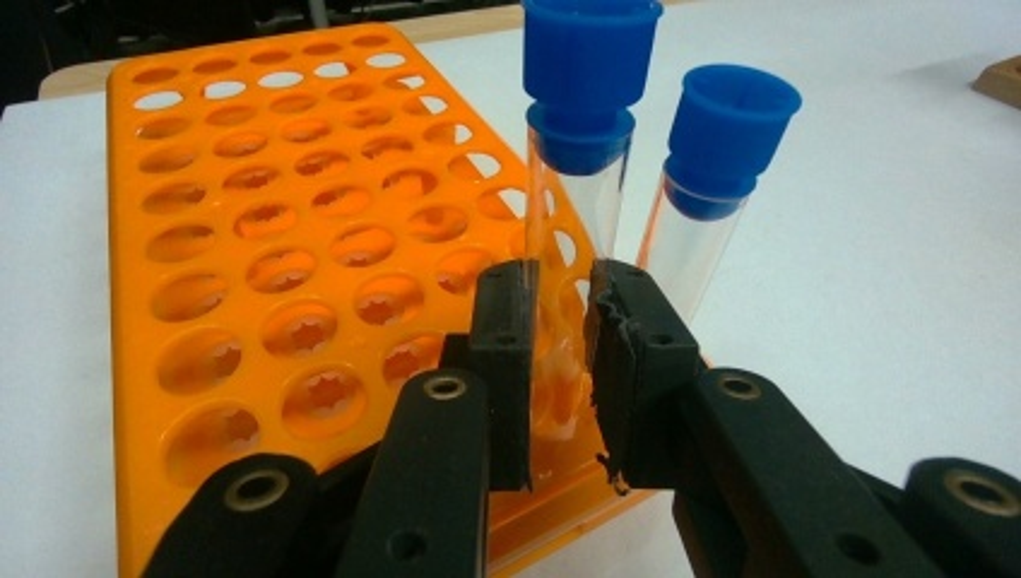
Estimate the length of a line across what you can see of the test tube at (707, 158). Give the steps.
Physical span ≈ 3.4 cm
Edges: (651, 272), (752, 70)
Span in pixels = sqrt((752 - 651)^2 + (272 - 70)^2) = 226 px
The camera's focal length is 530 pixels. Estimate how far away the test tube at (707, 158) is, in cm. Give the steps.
Depth = focal length * physical span / span in pixels = 530 * 3.4 / 226 = 8.0 cm
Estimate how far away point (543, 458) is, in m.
0.097
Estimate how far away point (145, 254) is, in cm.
14.2
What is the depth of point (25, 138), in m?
0.260
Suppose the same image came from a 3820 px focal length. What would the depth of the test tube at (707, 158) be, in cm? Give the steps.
Depth = focal length * physical span / span in pixels = 3820 * 3.4 / 226 = 57.5 cm
